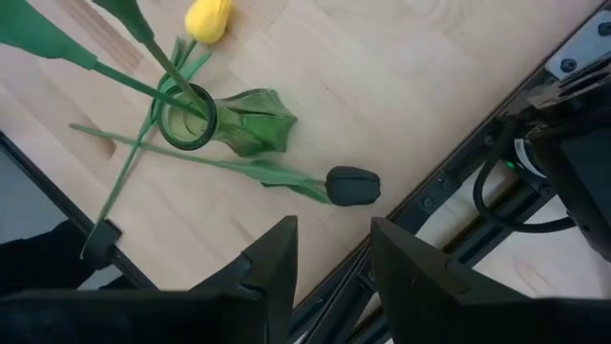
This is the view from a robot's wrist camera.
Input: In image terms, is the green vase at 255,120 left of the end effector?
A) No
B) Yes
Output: B
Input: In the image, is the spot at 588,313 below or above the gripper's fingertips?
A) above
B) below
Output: B
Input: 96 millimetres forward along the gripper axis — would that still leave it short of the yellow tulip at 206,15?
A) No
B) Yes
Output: B
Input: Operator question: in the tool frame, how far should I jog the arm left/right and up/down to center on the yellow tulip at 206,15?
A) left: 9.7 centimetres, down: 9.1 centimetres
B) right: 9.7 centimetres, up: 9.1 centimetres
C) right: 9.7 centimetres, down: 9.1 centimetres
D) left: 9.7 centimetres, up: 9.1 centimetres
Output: D
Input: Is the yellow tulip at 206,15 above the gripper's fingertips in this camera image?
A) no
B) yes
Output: B
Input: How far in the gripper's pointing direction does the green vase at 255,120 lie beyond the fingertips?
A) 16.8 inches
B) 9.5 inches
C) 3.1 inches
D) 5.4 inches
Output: D
